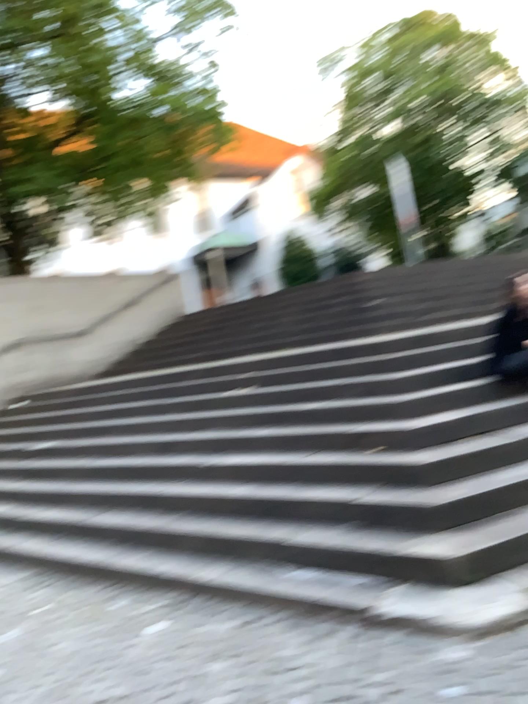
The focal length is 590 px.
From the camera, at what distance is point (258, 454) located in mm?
4609

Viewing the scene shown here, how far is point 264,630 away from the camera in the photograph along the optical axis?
9.59 ft

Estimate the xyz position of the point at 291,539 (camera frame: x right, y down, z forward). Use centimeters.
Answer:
(18, 119, 362)

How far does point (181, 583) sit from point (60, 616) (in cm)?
75

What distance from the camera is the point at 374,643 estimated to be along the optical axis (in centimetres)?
262

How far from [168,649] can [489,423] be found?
8.21 feet

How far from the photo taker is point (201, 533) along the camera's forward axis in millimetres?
4137

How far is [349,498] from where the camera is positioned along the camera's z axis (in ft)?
12.0

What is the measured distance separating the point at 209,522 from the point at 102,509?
1.16 m

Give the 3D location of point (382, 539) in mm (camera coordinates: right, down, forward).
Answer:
(655, 1067, 3246)

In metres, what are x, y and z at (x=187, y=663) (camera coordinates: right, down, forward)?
(-0.35, 1.49, 2.78)

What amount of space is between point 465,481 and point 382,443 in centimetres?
77

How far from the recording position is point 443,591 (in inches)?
111

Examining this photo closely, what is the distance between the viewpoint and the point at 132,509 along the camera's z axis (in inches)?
187

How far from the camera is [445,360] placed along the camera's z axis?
16.2 feet

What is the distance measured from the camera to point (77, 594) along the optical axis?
3873 millimetres

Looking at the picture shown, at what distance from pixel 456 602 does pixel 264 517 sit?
1505 millimetres
